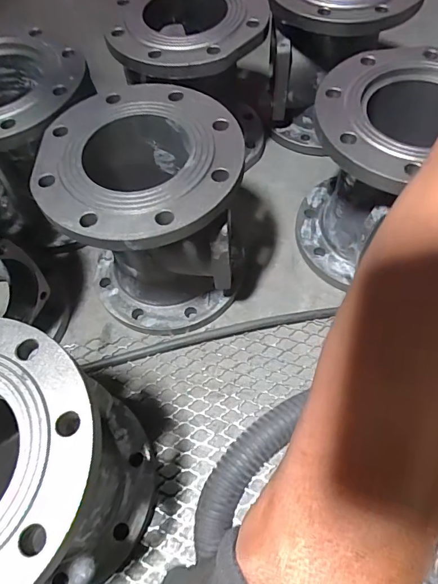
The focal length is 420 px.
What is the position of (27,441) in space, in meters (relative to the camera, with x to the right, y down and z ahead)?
(-0.152, 0.119, 0.332)

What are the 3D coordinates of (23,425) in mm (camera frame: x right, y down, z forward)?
(-158, 107, 338)

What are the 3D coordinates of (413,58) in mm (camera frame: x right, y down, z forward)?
(250, -301, 538)

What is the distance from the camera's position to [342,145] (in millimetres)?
470

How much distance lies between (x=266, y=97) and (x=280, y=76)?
0.524 feet

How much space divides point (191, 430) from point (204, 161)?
348mm

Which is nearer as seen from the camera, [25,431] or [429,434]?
[429,434]

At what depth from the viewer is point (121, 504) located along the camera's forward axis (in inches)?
19.82

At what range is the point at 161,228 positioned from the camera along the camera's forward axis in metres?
0.427

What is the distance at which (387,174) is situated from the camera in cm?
44.8

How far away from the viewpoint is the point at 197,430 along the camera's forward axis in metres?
0.567

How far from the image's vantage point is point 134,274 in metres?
0.589

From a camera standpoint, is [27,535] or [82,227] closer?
[27,535]

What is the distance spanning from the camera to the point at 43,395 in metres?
0.344

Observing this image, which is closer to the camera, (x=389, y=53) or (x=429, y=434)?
(x=429, y=434)

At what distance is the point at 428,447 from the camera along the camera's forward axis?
0.148m

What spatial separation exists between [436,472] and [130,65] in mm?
615

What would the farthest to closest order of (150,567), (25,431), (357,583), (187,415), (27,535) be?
(187,415), (150,567), (25,431), (27,535), (357,583)

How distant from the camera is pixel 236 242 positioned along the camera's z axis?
705 mm

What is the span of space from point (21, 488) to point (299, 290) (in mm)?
472

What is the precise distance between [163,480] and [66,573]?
142mm

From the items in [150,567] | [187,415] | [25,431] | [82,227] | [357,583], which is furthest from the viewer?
[187,415]

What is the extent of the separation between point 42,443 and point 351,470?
26.4 cm
